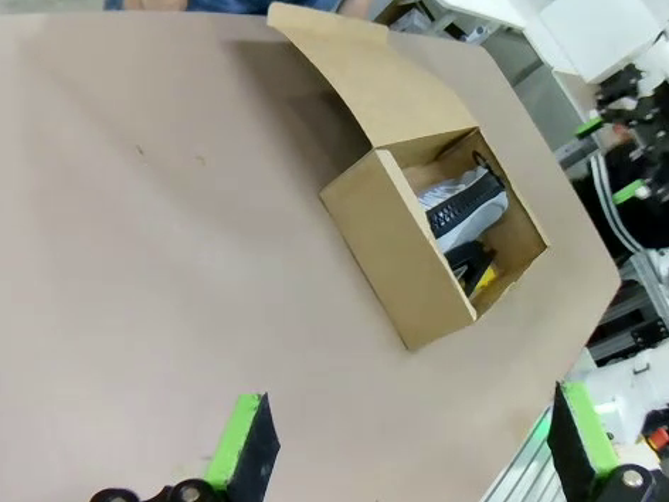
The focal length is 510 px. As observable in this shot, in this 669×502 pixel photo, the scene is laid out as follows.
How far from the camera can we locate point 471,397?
20.54 inches

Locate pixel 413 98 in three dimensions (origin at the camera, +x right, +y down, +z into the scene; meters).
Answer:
(0.085, -0.169, 0.547)

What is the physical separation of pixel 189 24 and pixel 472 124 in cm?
35.3

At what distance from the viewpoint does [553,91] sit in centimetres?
187.9

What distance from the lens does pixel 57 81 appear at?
1.221ft

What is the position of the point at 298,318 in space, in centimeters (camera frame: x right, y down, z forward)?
(-3.1, 5.7, 43.0)

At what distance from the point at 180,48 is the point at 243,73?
0.074 metres

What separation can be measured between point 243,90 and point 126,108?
0.136 m

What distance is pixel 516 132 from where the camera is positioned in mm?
916

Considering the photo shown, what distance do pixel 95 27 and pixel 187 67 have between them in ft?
0.333

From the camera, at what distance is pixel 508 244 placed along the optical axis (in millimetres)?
643

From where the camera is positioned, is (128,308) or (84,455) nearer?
(84,455)

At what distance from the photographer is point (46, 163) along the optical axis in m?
0.341

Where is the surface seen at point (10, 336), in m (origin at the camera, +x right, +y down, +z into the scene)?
(-0.207, 0.055, 0.280)

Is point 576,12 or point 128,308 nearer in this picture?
point 128,308

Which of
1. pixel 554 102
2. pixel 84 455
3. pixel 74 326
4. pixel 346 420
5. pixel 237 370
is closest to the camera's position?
pixel 84 455

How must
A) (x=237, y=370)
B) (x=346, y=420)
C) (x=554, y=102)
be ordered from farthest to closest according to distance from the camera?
1. (x=554, y=102)
2. (x=346, y=420)
3. (x=237, y=370)

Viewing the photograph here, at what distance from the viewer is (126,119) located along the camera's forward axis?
40.4 centimetres

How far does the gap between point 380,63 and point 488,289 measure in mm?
300

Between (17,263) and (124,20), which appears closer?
(17,263)

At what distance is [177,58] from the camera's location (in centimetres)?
46.7

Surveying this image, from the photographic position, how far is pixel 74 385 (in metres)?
0.295

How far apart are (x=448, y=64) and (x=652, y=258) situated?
1334 millimetres
